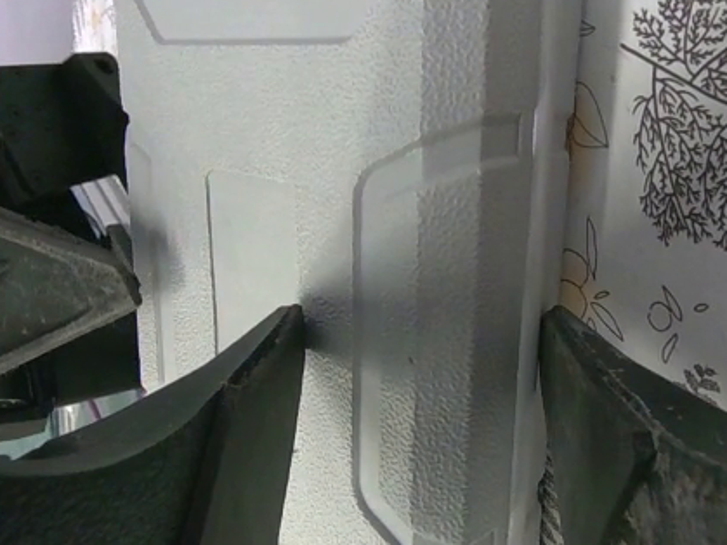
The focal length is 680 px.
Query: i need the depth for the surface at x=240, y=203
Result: 0.165 m
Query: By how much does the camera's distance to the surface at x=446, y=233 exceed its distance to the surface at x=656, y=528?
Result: 0.048 m
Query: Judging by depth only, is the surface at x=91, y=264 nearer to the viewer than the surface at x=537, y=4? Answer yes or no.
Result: no
